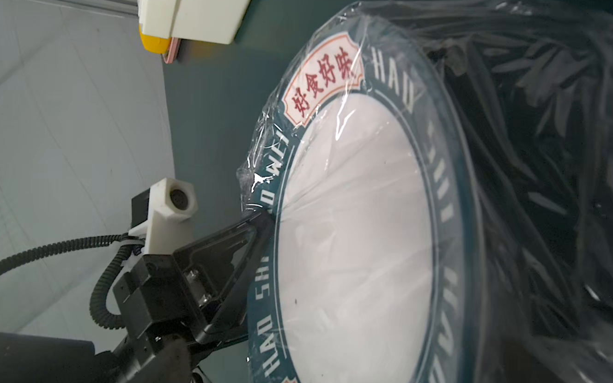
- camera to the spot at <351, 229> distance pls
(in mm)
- 150 millimeters.
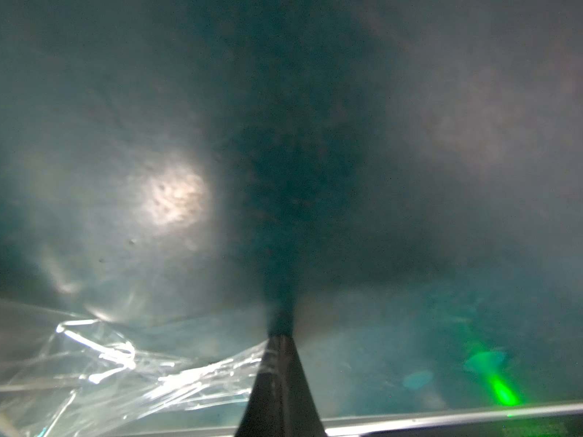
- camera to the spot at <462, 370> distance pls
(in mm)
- 124 millimeters.
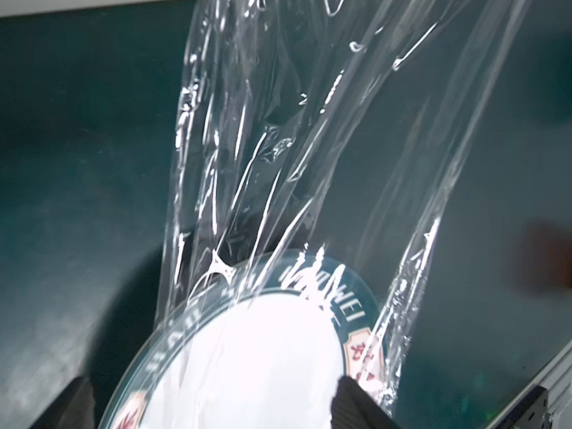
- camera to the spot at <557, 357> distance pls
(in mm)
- 540 millimeters.
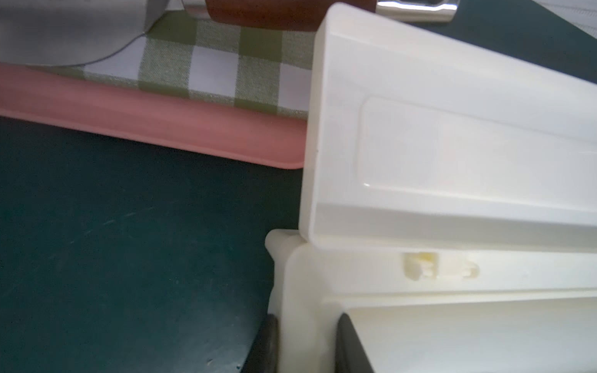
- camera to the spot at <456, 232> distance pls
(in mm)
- 103 millimeters.
